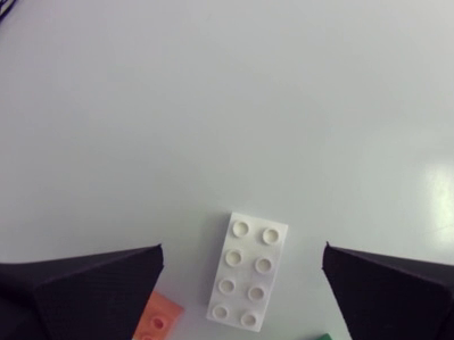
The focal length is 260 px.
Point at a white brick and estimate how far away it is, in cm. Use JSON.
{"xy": [247, 273], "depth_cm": 14.1}
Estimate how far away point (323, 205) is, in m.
0.153
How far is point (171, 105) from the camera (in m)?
0.173
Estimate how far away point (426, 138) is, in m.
0.152
